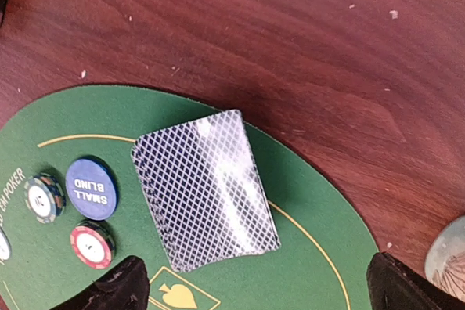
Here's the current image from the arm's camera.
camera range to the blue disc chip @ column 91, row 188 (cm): 16.8
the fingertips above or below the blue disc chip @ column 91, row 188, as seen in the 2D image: below
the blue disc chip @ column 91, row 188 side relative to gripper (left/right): left
